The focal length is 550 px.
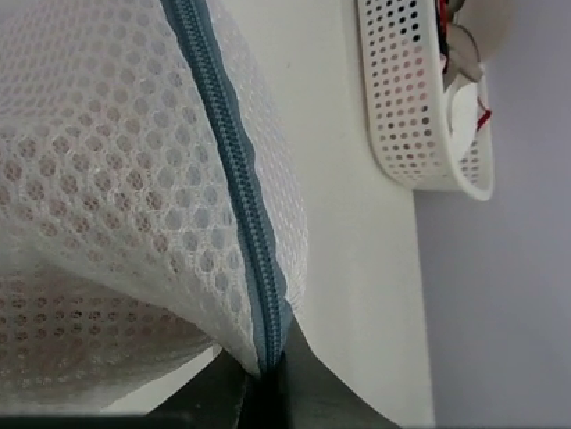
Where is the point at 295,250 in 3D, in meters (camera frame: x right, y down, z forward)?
(0.002, 0.008, 0.116)

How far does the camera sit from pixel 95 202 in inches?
3.58

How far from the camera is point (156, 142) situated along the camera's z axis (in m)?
0.094

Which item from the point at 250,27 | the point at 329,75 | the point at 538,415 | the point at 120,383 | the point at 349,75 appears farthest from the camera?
the point at 538,415

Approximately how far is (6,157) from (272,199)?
4.8 cm

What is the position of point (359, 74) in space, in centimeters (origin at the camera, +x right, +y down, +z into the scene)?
(7.7, -14.6, 58.3)

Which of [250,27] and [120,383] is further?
[250,27]

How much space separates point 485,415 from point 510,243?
0.224m

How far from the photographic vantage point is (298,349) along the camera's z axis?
4.39 inches

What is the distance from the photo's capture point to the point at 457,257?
72.4cm

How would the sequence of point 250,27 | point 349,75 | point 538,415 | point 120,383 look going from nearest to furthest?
point 120,383 → point 250,27 → point 349,75 → point 538,415

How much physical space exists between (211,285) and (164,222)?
0.013 m

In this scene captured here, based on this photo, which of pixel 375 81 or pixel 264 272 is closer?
pixel 264 272

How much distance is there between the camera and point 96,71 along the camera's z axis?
98 millimetres

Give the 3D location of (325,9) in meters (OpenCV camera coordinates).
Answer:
(0.038, -0.196, 0.535)

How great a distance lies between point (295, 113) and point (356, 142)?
120 millimetres

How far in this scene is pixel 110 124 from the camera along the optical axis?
0.093 m

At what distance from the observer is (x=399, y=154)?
568mm

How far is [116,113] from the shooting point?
9.5 cm

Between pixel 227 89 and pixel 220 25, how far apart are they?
14 mm

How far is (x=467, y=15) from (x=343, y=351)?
0.356 metres

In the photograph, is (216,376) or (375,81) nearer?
(216,376)

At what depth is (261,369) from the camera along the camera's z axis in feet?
0.326
